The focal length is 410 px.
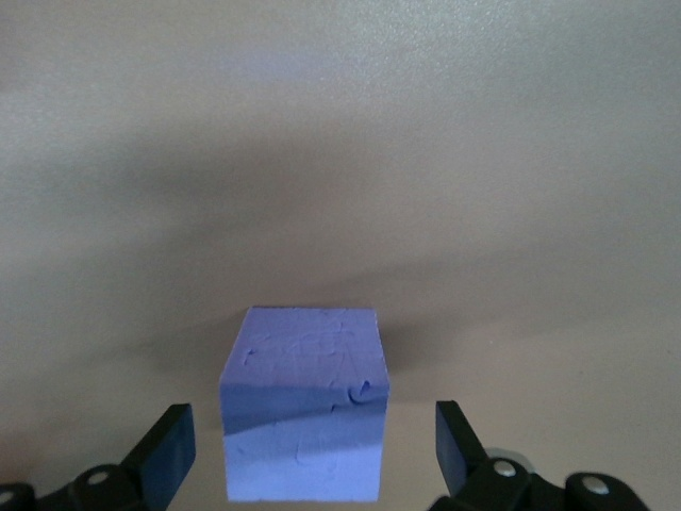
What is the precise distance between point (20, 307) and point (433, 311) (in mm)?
198

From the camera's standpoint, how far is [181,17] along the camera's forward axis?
0.505 feet

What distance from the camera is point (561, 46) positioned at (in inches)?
6.38

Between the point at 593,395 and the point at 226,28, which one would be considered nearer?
the point at 226,28

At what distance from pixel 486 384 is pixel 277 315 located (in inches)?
4.68

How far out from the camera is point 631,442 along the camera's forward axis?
0.24 meters

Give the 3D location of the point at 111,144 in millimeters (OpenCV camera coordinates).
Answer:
(-96, -47, 169)

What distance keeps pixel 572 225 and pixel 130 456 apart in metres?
0.20

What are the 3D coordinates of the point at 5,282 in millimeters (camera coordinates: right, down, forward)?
(-156, 12, 189)

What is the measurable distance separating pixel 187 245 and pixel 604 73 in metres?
0.19

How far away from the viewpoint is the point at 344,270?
19.3 cm

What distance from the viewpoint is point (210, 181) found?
176 mm

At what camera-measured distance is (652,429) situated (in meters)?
0.24

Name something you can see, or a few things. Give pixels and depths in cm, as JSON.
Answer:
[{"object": "purple cube", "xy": [303, 402], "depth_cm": 14.4}]

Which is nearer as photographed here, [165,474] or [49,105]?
[165,474]

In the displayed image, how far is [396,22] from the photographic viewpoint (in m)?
0.16

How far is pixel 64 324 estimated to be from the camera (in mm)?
198

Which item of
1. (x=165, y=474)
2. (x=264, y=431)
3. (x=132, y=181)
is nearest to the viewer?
(x=165, y=474)
